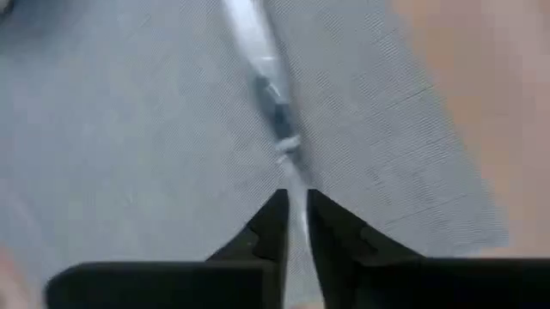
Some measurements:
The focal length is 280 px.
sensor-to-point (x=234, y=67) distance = 15.2 centimeters
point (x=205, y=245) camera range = 18.6 centimeters
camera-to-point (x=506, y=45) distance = 11.8 centimeters
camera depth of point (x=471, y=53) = 12.2 centimeters
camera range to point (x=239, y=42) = 14.8 centimeters
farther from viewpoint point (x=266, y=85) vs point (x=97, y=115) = Point (x=97, y=115)
